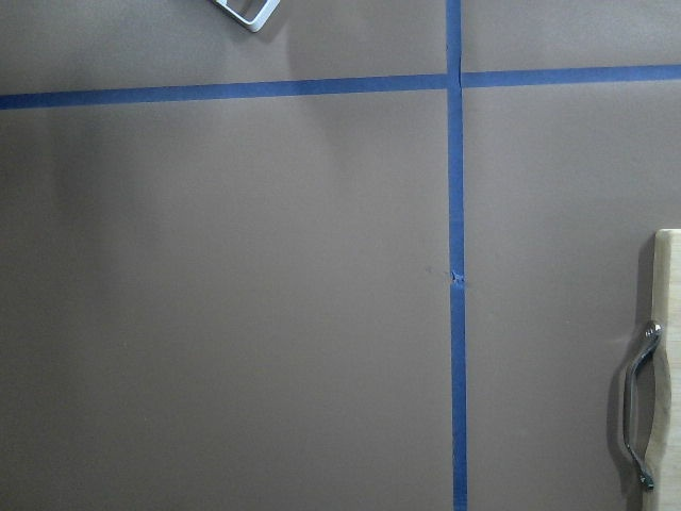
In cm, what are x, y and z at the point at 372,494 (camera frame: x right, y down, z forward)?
(2.3, 17.2, 36.0)

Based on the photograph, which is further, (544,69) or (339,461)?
(339,461)

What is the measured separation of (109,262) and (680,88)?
41.1 cm

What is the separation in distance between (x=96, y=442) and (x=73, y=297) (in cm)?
10.9

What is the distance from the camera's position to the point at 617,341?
0.344 m

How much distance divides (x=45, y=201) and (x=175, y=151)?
0.101 m

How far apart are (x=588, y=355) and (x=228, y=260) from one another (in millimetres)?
262

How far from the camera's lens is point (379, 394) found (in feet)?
1.163

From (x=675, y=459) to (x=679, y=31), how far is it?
287 millimetres

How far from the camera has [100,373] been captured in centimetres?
36.2

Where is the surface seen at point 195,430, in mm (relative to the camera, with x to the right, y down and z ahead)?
(-107, 126, 362)

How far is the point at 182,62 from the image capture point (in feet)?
1.119

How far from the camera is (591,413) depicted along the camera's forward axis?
34.9cm

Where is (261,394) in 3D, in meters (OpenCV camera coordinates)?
(-0.058, 0.098, 0.358)

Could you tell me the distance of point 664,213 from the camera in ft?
1.101

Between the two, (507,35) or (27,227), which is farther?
(27,227)

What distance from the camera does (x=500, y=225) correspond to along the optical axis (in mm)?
341

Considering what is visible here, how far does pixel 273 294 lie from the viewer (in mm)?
352

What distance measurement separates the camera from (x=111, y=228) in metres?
0.353

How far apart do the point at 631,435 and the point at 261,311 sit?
27.6 centimetres
